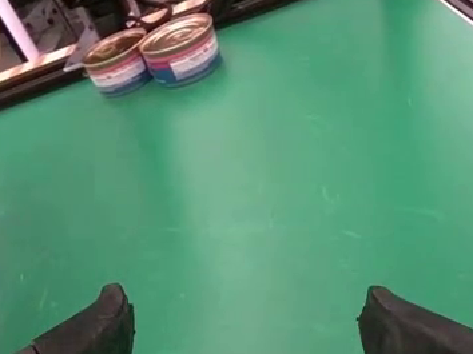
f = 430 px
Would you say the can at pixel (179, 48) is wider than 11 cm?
No

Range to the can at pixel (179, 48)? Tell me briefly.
Seen from the camera, the can at pixel (179, 48) lies at a depth of 45.0 cm.

